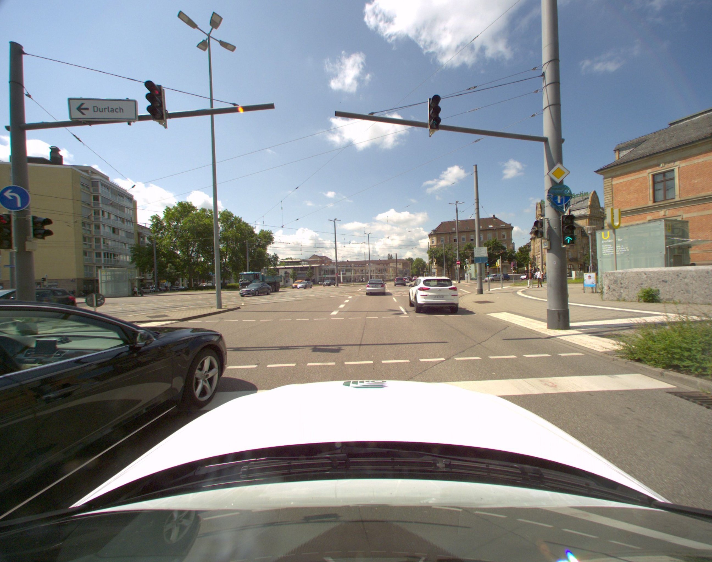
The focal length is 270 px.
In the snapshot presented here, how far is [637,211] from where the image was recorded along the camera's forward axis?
23.6 m

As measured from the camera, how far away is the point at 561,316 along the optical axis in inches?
365

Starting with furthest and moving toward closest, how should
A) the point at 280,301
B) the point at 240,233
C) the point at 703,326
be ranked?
1. the point at 240,233
2. the point at 280,301
3. the point at 703,326

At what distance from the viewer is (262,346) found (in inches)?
246

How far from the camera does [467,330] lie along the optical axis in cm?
766

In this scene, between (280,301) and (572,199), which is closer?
(572,199)

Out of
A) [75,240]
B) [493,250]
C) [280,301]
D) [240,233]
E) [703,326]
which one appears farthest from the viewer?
[493,250]

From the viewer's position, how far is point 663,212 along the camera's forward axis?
72.8ft

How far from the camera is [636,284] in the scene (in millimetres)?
11520

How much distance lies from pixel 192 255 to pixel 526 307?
6450cm

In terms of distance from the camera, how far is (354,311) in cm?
1269

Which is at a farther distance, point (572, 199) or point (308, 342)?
point (572, 199)

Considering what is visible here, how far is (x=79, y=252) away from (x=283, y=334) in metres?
63.2

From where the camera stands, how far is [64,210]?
4652cm

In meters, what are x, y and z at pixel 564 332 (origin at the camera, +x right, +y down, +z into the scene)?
(5.30, 1.38, 6.96)

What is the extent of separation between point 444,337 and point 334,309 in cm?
777

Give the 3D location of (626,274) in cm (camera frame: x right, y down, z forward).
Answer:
(1177, -22, 1183)

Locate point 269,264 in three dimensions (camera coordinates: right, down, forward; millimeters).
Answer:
(-26433, -4155, 76938)

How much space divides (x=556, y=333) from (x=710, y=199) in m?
26.1

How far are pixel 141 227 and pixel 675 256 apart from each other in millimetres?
96188

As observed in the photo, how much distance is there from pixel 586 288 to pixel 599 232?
526 cm

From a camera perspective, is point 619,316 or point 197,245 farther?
point 197,245

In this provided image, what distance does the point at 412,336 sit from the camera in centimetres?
695
